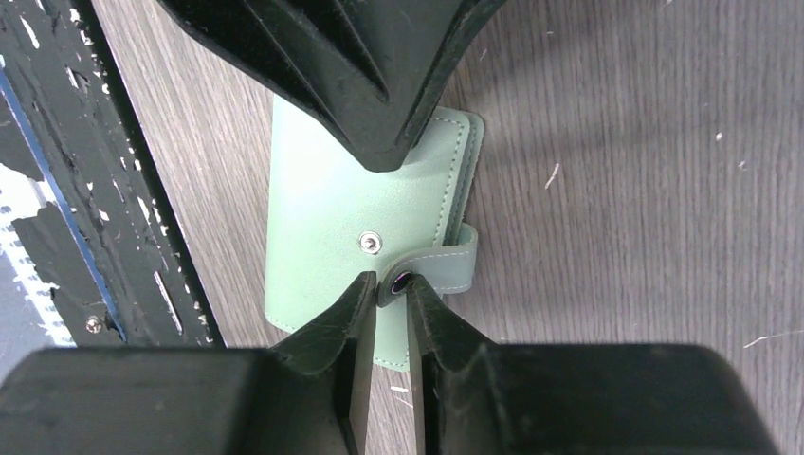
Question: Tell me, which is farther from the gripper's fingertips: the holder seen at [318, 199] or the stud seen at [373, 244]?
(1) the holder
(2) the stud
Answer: 1

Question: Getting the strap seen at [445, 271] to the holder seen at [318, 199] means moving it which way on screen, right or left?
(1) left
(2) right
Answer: 1

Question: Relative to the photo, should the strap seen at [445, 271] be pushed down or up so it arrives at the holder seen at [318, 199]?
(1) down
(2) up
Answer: 2

